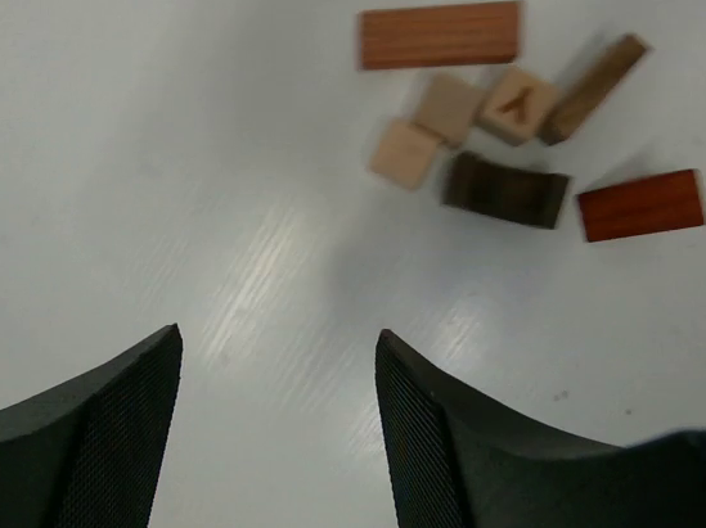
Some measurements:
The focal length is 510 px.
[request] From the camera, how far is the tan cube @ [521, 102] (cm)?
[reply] It's roughly 26.3 cm from the lens.
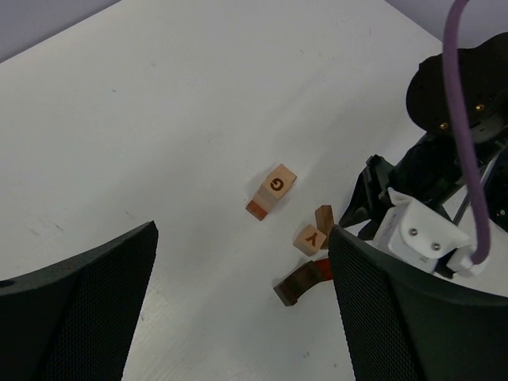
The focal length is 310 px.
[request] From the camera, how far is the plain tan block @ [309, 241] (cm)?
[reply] It's roughly 42.5 cm from the lens.
